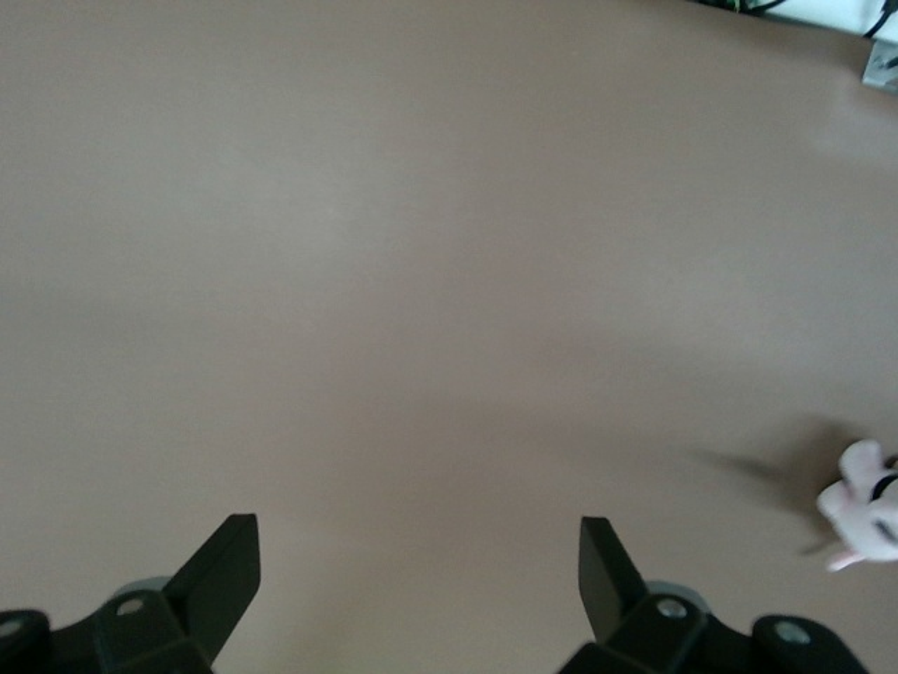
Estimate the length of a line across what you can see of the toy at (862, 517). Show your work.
Actual size ≈ 11.9 cm
Endpoints: (850, 447), (870, 560)
Size in pixels = √((870 − 850)² + (560 − 447)²) = 115 px
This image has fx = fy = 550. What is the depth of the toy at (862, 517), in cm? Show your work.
Distance from the camera = focal length × actual size ÷ size in pixels = 550 × 11.9 ÷ 115 = 56.9 cm
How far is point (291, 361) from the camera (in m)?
0.619
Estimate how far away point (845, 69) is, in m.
0.558
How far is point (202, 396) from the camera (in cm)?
62.8
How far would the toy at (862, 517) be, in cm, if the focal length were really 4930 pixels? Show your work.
Distance from the camera = focal length × actual size ÷ size in pixels = 4930 × 11.9 ÷ 115 = 510.1 cm
